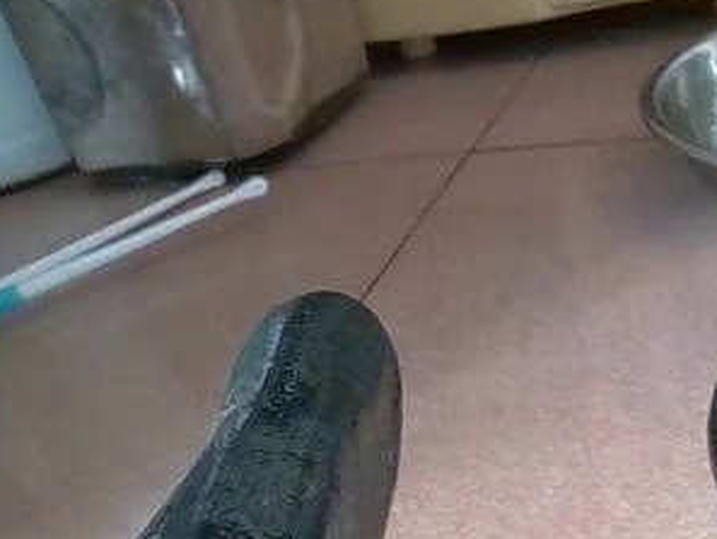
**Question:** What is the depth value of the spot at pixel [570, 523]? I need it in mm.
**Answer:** Close to 193 millimetres.

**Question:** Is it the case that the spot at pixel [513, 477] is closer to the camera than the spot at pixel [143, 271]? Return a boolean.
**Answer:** True

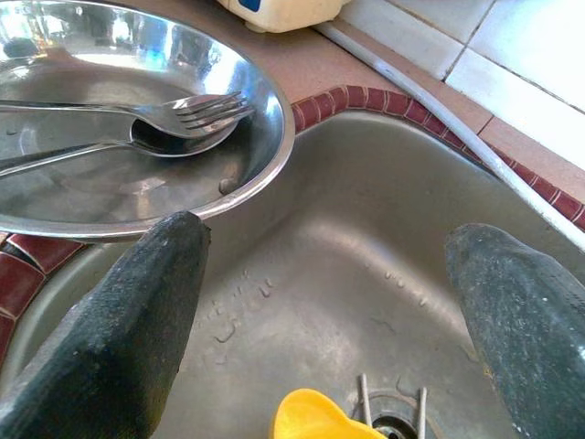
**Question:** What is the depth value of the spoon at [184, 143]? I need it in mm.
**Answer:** Close to 187 millimetres.

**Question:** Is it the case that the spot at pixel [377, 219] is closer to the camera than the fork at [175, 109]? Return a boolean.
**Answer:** False

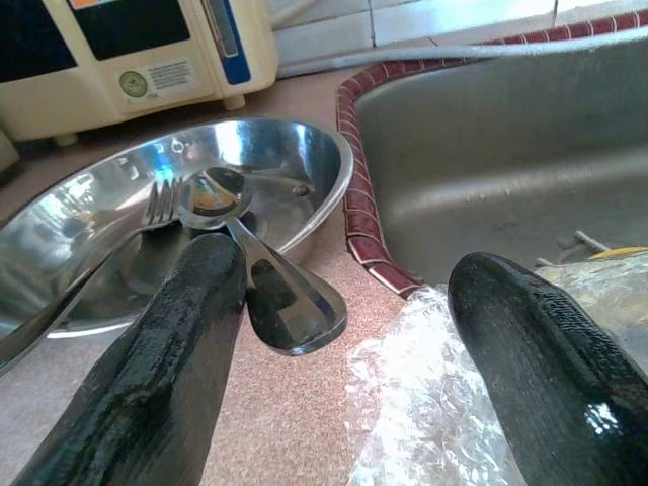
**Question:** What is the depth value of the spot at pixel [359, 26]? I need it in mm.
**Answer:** Close to 435 millimetres.

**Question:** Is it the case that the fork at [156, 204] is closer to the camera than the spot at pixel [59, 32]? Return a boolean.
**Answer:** True

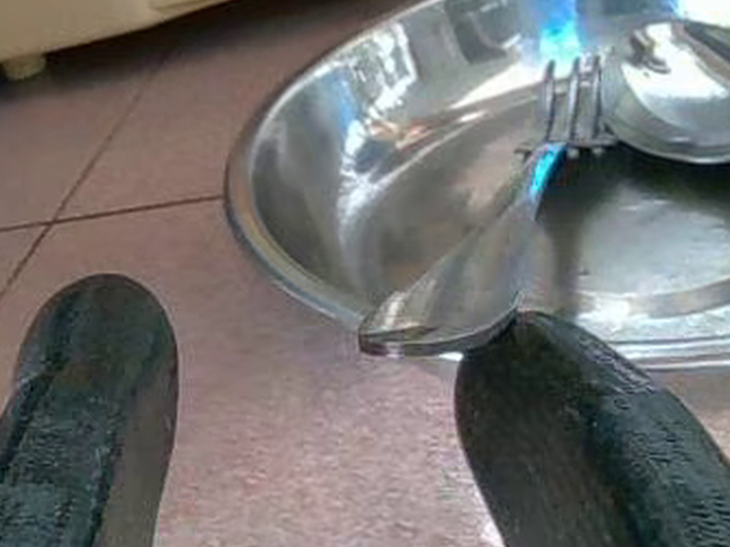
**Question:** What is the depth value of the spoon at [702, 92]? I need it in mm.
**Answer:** Close to 194 millimetres.

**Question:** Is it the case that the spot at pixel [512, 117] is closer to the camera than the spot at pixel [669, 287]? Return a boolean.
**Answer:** False

